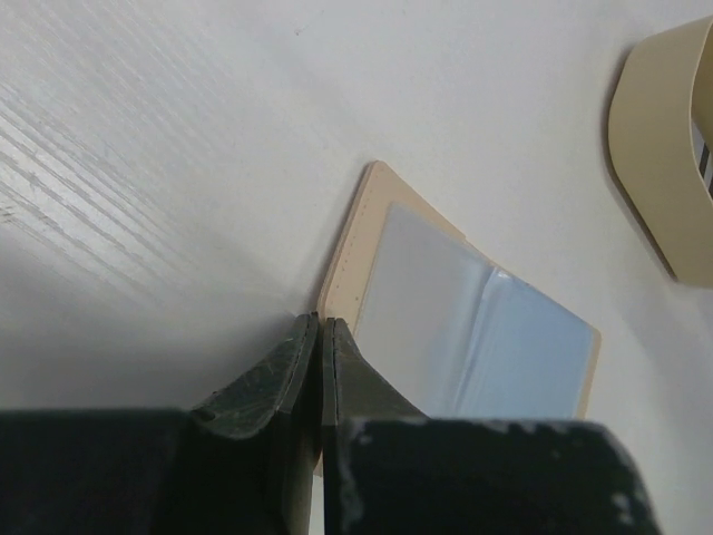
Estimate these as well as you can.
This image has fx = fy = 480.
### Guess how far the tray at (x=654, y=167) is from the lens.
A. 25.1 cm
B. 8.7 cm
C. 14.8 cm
A

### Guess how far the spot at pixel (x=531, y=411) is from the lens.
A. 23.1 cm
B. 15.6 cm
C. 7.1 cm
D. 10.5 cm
A

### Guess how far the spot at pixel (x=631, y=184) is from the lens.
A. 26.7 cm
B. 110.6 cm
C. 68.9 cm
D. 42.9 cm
A

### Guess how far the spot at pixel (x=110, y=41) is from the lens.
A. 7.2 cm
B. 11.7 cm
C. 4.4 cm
B

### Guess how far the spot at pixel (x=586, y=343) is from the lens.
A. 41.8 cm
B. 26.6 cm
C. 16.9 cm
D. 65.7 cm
B

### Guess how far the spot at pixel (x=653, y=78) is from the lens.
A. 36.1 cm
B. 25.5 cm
B

